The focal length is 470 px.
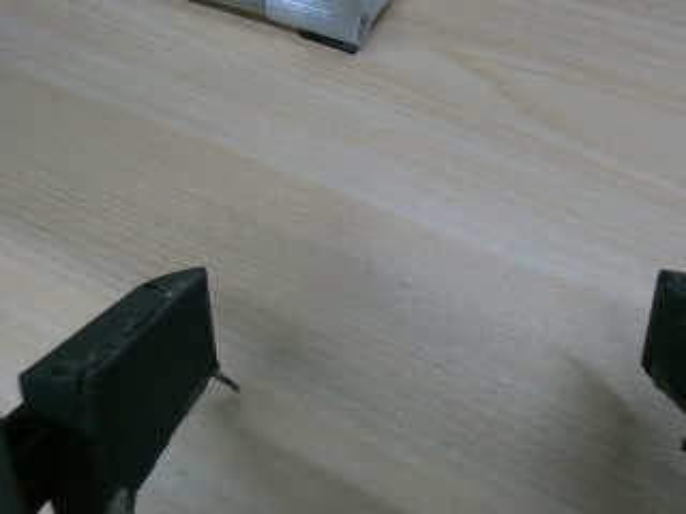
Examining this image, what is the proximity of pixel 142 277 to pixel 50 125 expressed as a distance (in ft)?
0.221

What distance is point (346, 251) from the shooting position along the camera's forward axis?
122mm

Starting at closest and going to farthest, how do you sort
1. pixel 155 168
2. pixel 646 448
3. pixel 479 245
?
pixel 646 448 → pixel 479 245 → pixel 155 168

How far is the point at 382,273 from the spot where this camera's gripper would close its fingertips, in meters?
0.012

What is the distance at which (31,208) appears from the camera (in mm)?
136

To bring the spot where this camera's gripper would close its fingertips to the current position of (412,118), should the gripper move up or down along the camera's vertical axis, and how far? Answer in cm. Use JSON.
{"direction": "up", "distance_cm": 5.0}

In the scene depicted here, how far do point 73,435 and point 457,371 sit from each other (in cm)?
7.5

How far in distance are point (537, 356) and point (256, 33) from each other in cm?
14.3

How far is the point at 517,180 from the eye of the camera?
13.0 centimetres

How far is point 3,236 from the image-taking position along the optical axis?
132 mm

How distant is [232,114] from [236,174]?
2.4cm

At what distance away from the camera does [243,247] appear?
12.5 centimetres

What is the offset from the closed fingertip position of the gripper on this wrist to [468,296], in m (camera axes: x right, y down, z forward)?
(0.012, 0.003, 0.003)

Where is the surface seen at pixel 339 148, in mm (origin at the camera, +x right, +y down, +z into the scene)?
(-1, -32, 140)

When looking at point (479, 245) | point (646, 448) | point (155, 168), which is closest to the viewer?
point (646, 448)

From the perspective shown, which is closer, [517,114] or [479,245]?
[479,245]

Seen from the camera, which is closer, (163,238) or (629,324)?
(629,324)

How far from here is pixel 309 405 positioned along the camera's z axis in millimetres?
104

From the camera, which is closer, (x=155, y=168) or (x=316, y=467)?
(x=316, y=467)

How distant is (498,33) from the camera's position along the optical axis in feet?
0.530

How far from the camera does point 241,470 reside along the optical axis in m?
0.099

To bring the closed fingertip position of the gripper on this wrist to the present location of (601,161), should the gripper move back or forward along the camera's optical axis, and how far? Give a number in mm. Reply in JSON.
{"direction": "forward", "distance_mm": 20}

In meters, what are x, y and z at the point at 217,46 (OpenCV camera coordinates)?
(-0.043, -0.074, 0.166)

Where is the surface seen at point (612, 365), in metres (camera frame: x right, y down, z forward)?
(0.062, 0.025, 0.102)

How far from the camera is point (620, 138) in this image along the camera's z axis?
5.31 inches

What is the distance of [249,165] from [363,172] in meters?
0.033

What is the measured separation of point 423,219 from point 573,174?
47 mm
